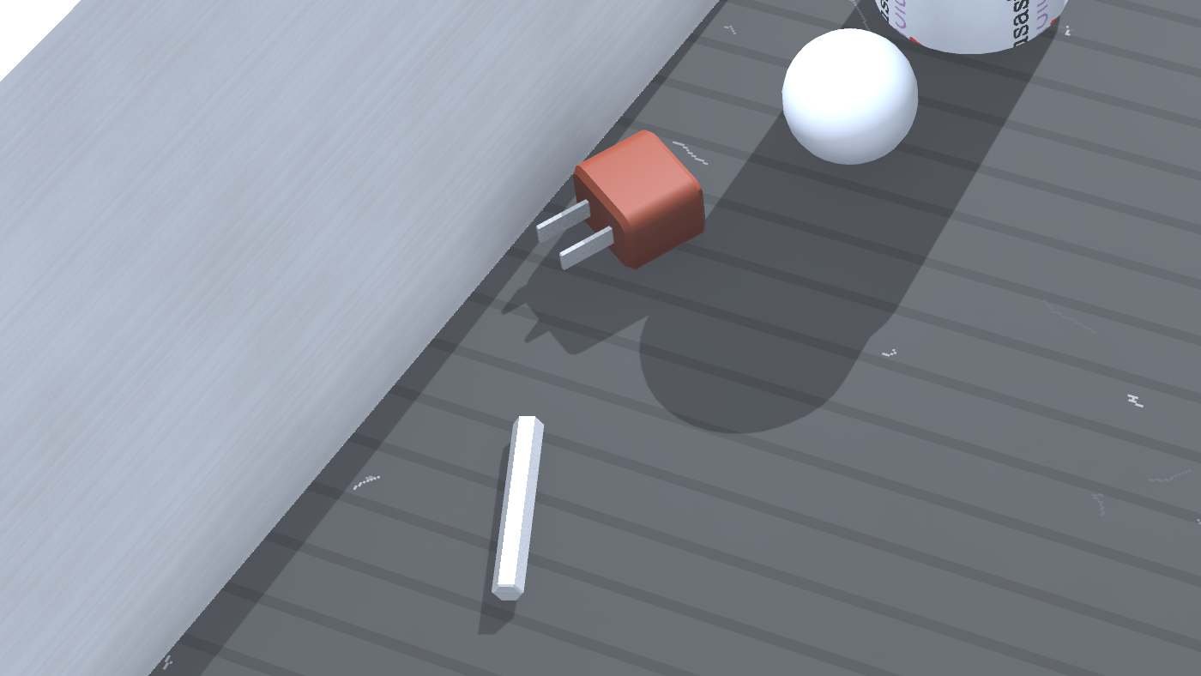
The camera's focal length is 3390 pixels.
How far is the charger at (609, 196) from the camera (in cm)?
99.7
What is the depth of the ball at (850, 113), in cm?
97.2
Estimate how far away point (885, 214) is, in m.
0.991
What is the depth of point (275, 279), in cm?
88.7
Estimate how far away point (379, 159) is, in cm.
90.8
